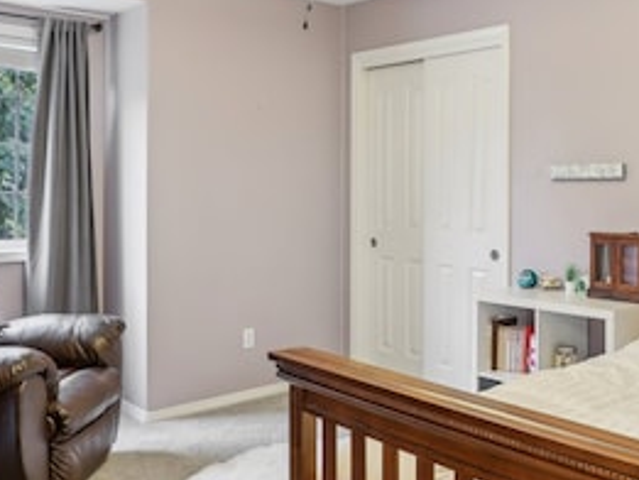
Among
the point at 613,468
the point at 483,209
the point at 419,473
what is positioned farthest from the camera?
the point at 483,209

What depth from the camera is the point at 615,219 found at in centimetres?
321

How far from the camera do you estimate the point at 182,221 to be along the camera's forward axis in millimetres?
4171

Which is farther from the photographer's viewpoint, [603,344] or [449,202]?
[449,202]

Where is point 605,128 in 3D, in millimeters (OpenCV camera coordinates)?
(1364, -527, 3221)

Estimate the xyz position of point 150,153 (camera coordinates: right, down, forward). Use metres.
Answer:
(-0.87, -0.48, 4.03)

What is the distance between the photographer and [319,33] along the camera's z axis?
4.62 metres

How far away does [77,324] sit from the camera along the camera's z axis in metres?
3.47

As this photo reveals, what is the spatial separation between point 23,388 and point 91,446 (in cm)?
59

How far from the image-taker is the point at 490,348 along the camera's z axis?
3.51m

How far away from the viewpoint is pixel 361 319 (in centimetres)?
476

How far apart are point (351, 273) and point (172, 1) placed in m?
1.98

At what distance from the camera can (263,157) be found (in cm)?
444

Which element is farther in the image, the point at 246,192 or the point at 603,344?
the point at 246,192

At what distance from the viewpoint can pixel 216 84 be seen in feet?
13.8

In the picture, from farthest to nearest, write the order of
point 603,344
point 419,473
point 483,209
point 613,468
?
point 483,209
point 603,344
point 419,473
point 613,468

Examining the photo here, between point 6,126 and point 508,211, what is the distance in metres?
2.84

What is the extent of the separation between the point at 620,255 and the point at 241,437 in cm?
204

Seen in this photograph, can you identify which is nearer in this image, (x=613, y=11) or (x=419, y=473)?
(x=419, y=473)

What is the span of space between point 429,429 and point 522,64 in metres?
2.79

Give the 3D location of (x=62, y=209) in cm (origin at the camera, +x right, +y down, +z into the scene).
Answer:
(-134, -18, 416)

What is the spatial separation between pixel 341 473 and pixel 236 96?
3067 mm

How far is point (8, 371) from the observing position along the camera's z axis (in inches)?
107
